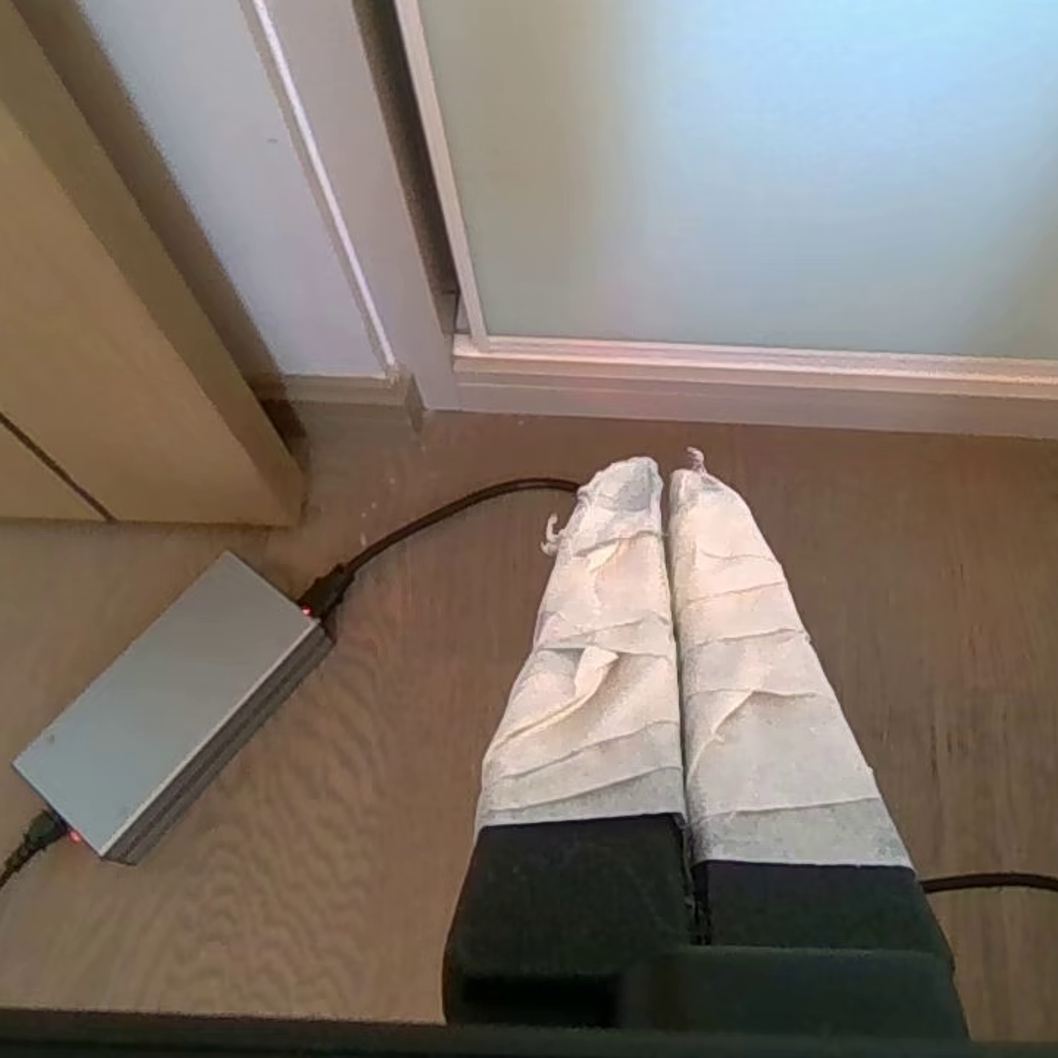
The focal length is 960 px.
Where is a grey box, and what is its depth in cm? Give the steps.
Position in the image: (125, 758)
Edges: (67, 819), (286, 600)
Size in pixels = √((286 − 67)² + (819 − 600)²) = 310 px
True size ≈ 21.0 cm
Distance = focal length × true size / size in pixels = 960 × 21.0 / 310 = 65.0 cm
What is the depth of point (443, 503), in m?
0.80
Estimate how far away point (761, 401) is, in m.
0.79
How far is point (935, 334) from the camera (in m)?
0.72
